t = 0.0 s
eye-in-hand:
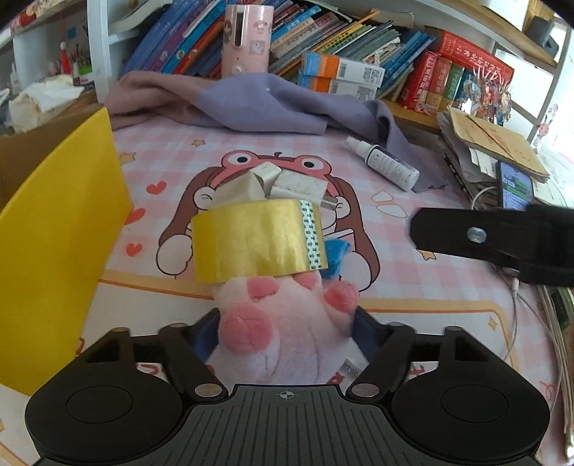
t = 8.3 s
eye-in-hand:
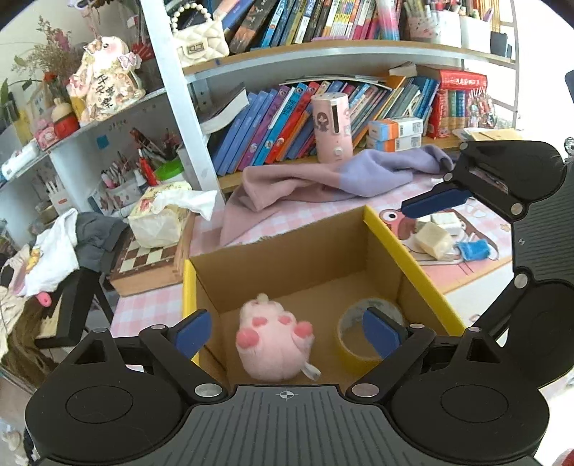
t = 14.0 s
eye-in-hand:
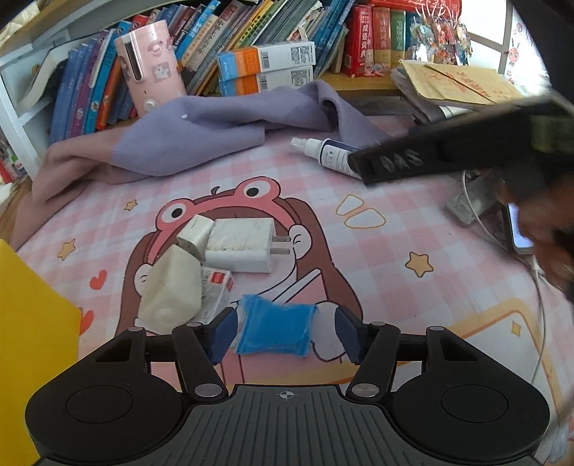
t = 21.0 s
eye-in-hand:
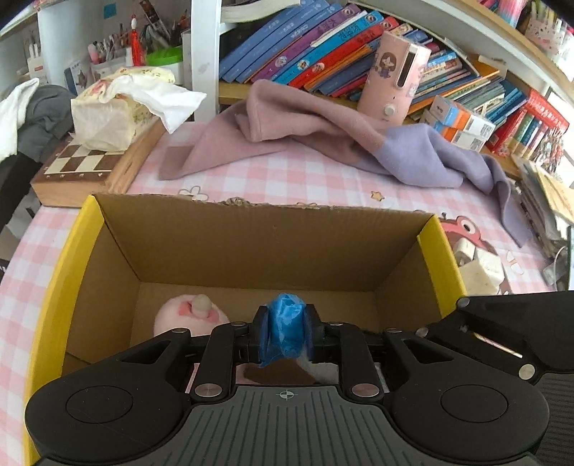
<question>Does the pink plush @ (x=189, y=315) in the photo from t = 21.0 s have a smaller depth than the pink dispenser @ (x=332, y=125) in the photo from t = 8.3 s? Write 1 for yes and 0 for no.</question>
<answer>1</answer>
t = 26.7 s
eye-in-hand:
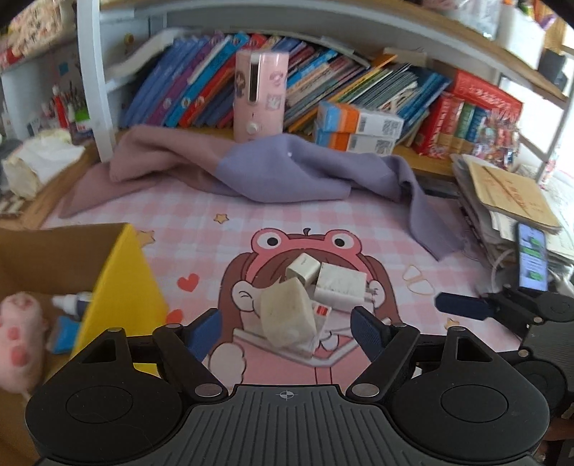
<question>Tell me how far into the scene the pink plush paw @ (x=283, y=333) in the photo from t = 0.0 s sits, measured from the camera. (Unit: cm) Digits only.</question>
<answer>11.3</answer>
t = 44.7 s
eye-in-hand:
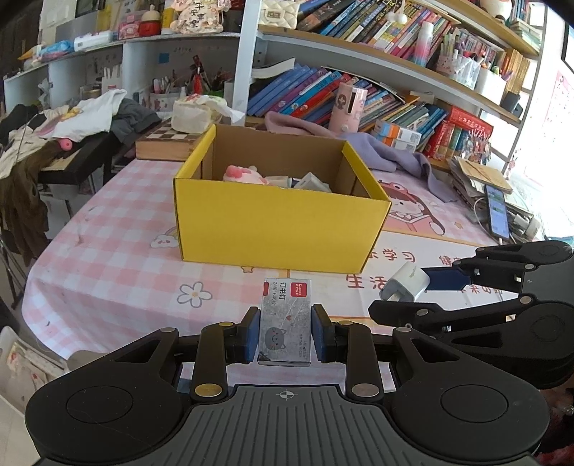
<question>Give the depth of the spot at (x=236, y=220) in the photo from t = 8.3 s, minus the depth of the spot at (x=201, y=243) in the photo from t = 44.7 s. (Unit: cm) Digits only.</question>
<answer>19.5</answer>
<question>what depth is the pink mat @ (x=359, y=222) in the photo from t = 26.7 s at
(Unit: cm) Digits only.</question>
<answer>37.7</answer>
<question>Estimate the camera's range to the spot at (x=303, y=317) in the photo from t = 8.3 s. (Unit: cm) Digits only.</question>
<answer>35.6</answer>
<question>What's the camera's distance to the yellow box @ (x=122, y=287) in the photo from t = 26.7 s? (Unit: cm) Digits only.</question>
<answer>15.7</answer>
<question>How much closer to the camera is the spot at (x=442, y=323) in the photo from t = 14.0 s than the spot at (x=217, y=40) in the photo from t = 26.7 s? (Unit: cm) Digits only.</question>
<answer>17.7</answer>
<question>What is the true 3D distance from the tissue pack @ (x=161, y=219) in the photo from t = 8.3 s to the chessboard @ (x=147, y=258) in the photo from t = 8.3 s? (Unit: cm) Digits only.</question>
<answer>8.5</answer>
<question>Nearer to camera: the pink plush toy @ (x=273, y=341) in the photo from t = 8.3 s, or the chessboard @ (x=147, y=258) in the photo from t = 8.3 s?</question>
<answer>pink plush toy</answer>
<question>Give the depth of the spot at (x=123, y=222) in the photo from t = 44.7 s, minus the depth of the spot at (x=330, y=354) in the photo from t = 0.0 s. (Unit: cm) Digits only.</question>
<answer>24.1</answer>
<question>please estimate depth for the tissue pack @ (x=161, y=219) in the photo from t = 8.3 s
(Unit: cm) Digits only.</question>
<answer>41.3</answer>
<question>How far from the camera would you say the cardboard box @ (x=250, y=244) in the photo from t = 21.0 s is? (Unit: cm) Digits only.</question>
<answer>18.2</answer>
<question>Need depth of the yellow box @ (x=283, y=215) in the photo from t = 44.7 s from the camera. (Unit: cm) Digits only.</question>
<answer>28.6</answer>
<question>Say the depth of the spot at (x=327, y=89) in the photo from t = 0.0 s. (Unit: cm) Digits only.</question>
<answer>42.0</answer>
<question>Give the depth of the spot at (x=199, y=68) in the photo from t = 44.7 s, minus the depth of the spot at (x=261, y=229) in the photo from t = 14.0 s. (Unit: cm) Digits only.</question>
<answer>51.2</answer>
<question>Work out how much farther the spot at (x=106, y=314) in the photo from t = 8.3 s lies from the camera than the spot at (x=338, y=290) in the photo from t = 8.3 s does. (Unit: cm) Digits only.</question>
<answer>25.0</answer>
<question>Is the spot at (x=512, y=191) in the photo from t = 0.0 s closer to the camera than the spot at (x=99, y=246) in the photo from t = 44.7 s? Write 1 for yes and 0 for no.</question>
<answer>1</answer>
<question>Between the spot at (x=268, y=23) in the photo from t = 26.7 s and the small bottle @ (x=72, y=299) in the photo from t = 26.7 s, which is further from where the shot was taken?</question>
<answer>spot at (x=268, y=23) in the photo from t = 26.7 s</answer>
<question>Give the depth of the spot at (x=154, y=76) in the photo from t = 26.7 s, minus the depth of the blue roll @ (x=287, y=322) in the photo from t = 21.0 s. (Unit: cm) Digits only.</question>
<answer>26.7</answer>
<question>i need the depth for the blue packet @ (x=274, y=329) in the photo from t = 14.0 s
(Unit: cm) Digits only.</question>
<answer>18.2</answer>
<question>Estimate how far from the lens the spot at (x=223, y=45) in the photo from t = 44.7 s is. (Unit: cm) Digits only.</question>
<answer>75.2</answer>
